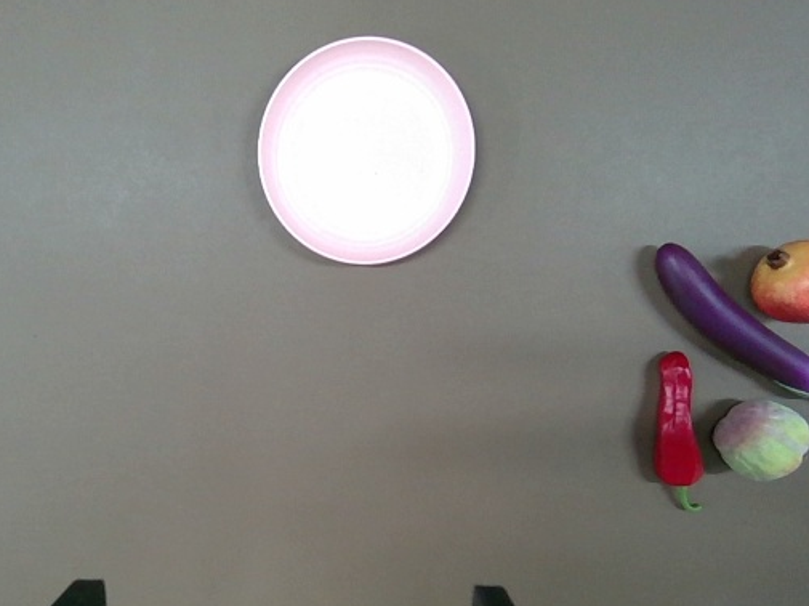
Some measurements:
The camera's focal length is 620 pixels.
Assuming the pink plate at (367, 151) stays put, should the long purple eggplant at (699, 298) be carried down or up in the picture to reach it? up
in the frame, does the pink plate at (367, 151) sit left or right of the red chili pepper at (678, 452)? left
For the long purple eggplant at (699, 298), the stationary target, which direction must the pink plate at (367, 151) be moved horizontally in the image? right
width of the pink plate at (367, 151) more than 30 cm? Write 1 for yes and 0 for no. 0
Which way, up or down in the image, would the pink plate at (367, 151) have to slide to end up at the red chili pepper at (678, 452)? down
